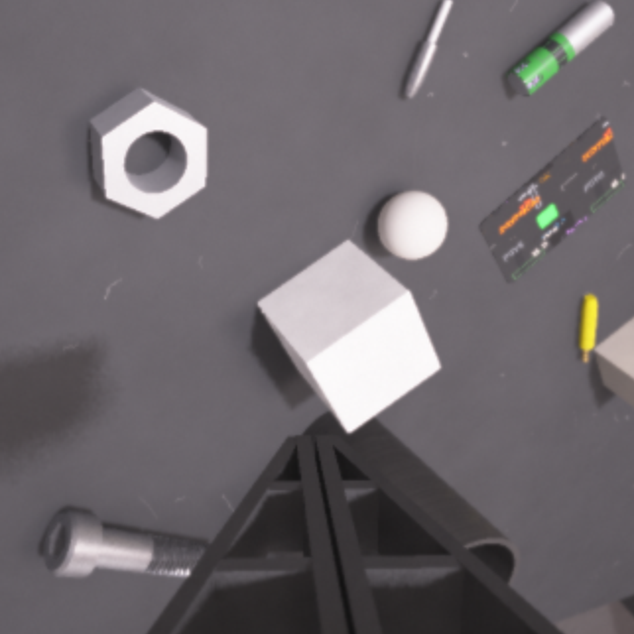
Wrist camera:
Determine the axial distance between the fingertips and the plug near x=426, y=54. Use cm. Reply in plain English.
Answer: The gripper's remaining advance to be level with the plug near x=426, y=54 is 18.2 cm.
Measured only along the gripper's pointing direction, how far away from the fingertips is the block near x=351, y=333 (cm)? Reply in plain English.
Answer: Only counting the approach direction, the block near x=351, y=333 is forward of the fingertip plane by 15.3 cm.
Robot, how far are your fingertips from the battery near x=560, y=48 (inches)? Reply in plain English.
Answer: The battery near x=560, y=48 is located 10.2 in from the end effector's fingertips.
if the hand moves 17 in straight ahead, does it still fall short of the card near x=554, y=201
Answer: No
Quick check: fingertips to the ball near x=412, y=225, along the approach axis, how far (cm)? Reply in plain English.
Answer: The forward distance from the fingertips along the gripper's pointing direction to the ball near x=412, y=225 is 18.2 cm.
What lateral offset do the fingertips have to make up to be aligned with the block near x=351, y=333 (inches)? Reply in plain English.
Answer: Seen from the wrist camera, the block near x=351, y=333 is offset from the fingertips by 1.1 in to the right.
